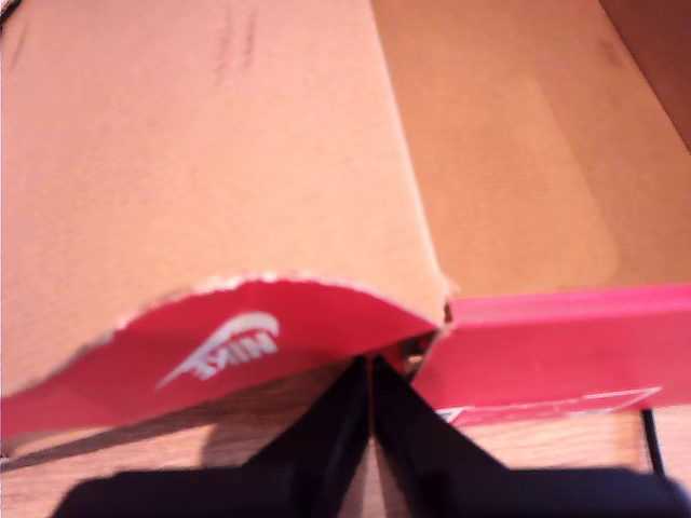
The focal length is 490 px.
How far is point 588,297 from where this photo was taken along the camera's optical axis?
9.9cm

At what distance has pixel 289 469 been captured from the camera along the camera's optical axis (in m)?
0.058

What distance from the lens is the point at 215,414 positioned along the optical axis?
0.617 ft

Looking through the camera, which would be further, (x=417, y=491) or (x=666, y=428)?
(x=666, y=428)

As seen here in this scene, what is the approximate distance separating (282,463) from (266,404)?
0.378 ft

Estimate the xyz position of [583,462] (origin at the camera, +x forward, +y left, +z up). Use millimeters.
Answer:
(195, -89, -77)

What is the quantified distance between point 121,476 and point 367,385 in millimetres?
66

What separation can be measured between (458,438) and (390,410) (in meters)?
0.016

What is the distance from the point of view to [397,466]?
0.089 m

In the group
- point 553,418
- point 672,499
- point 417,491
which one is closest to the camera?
point 672,499

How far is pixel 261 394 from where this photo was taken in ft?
0.637

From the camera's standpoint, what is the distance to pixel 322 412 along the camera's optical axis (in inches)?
3.88

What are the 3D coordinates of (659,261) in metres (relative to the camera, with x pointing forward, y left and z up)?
(0.225, -0.138, 0.003)

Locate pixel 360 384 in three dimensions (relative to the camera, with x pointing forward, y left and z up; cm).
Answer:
(11.3, 0.0, -2.7)

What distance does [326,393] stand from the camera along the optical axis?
0.108 meters

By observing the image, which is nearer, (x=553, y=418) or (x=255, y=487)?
(x=255, y=487)

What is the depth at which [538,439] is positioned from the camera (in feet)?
0.647

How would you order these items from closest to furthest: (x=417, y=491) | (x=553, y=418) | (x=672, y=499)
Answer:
(x=672, y=499) → (x=417, y=491) → (x=553, y=418)

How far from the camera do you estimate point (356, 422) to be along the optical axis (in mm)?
103

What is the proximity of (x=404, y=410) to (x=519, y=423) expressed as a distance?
0.121 m

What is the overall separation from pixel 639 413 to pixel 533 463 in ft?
0.182

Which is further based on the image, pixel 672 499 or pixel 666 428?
pixel 666 428

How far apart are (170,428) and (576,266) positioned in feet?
0.602
